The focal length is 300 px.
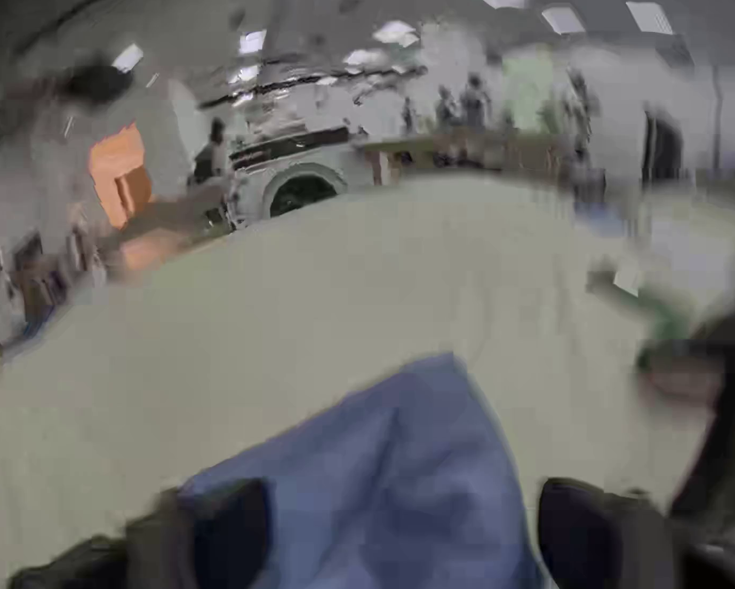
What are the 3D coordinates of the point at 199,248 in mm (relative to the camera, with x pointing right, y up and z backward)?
(-546, 165, -902)

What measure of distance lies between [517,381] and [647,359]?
162 millimetres

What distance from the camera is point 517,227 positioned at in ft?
1.96

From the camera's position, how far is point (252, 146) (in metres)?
1.23

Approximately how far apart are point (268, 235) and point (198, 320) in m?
0.42

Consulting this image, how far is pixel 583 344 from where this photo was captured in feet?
0.90

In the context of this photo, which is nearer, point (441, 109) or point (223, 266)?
point (223, 266)

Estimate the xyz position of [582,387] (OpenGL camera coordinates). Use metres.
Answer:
(0.199, -0.081, -0.225)

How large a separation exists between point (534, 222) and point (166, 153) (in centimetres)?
637.1

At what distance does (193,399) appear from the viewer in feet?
0.92

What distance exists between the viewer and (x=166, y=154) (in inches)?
183.50

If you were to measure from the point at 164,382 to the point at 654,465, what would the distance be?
509 millimetres

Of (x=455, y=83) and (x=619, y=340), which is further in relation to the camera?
(x=455, y=83)

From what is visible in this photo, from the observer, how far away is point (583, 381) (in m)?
0.23

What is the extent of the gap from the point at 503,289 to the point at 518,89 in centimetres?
553.0

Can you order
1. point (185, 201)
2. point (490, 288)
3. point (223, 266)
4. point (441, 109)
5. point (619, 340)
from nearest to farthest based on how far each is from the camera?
1. point (619, 340)
2. point (490, 288)
3. point (223, 266)
4. point (185, 201)
5. point (441, 109)

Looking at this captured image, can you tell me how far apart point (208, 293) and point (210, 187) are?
100.2cm

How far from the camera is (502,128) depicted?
3873 mm

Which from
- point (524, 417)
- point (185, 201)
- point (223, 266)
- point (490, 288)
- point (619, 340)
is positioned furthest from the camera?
point (185, 201)

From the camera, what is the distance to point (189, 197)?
1.25 metres

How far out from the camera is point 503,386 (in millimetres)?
246

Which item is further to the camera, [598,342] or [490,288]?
[490,288]

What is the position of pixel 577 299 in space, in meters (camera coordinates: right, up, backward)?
(0.282, 0.002, -0.347)
